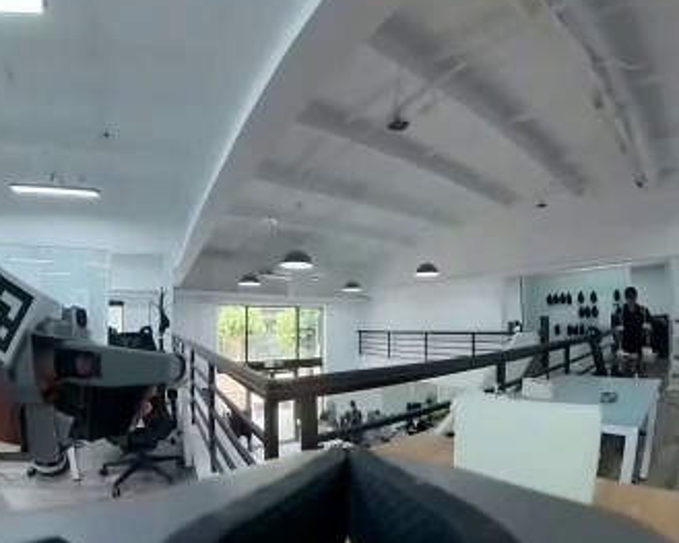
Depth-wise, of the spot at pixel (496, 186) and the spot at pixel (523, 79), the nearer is the spot at pixel (523, 79).
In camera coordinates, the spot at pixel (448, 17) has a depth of 2.14 m.
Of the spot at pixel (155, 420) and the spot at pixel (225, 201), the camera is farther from the spot at pixel (225, 201).
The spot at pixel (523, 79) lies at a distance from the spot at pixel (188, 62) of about 3.35 m.
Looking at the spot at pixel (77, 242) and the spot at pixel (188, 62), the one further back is the spot at pixel (77, 242).
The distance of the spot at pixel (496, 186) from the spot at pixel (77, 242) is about 7.39 m.
